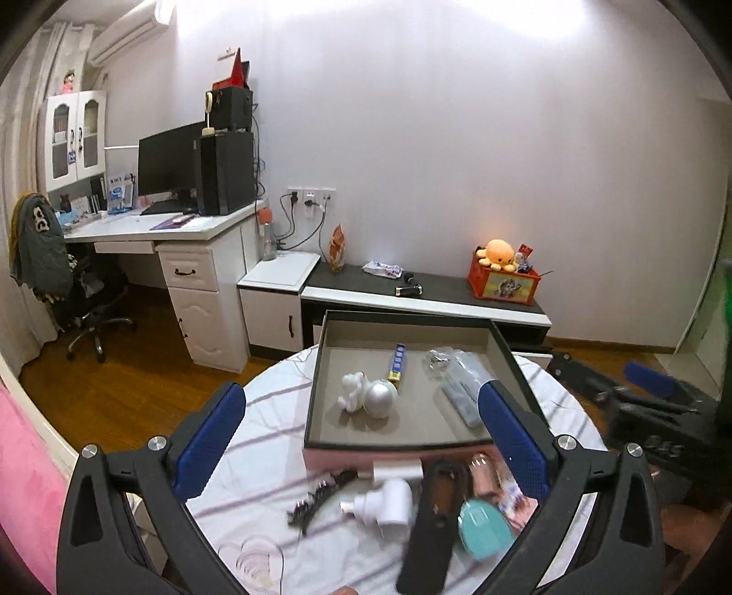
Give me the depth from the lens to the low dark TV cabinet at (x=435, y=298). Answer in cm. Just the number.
123.7
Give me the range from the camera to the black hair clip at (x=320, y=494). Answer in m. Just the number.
0.232
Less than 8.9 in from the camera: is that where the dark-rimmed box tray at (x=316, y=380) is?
no
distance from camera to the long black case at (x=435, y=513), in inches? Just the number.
7.9
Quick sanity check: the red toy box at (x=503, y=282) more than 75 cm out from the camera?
yes
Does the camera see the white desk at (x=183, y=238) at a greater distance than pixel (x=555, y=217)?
no
